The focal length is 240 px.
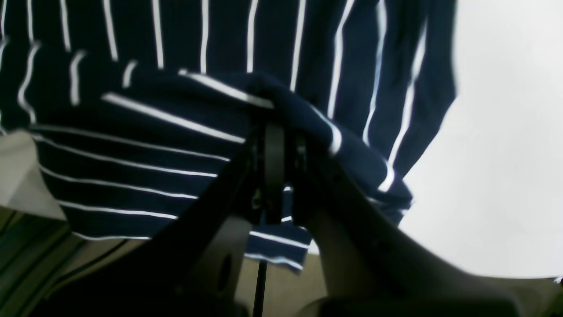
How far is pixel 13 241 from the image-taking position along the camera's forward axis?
10.68 inches

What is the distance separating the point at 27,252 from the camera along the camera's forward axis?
27.1 centimetres

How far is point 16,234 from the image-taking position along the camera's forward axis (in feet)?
0.908

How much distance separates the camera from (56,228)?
0.984 feet

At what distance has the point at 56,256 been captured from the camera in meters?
0.289
